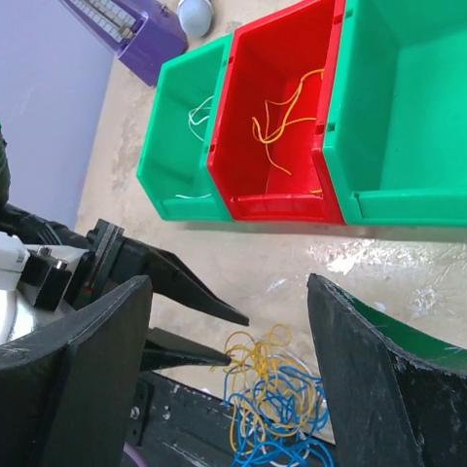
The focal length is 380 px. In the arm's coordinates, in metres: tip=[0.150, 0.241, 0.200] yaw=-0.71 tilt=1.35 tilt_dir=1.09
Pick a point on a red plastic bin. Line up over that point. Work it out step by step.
Red plastic bin: at (291, 43)
Spot straight below the gripper: (412, 333)
Error right in the image ≈ -0.039 m
Error up in the image ≈ 0.259 m
Image right, in the arm's axes = (cos(yaw), sin(yaw)) = (cos(-0.71), sin(-0.71)) = (0.758, -0.652)
Image up, in the arm's axes = (-sin(yaw), cos(yaw)) = (0.652, 0.758)
Move = error right × image right + error up × image up = -0.039 × (0.758, -0.652) + 0.259 × (0.652, 0.758) = (0.139, 0.222) m
New position = tip + move = (0.150, 0.241) + (0.139, 0.222) = (0.289, 0.463) m
Length of the move = √(0.139² + 0.222²) = 0.262 m
Already lined up (within 0.02 m)? 0.262 ≥ 0.02, so no
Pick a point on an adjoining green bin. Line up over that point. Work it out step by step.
Adjoining green bin: at (174, 175)
Spot straight below the gripper: (412, 333)
Error right in the image ≈ -0.224 m
Error up in the image ≈ 0.201 m
Image right, in the arm's axes = (cos(yaw), sin(yaw)) = (cos(-0.71), sin(-0.71)) = (0.758, -0.652)
Image up, in the arm's axes = (-sin(yaw), cos(yaw)) = (0.652, 0.758)
Move = error right × image right + error up × image up = -0.224 × (0.758, -0.652) + 0.201 × (0.652, 0.758) = (-0.039, 0.298) m
New position = tip + move = (0.150, 0.241) + (-0.039, 0.298) = (0.111, 0.539) m
Length of the move = √((-0.039)² + 0.298²) = 0.301 m
Already lined up (within 0.02 m)? 0.301 ≥ 0.02, so no
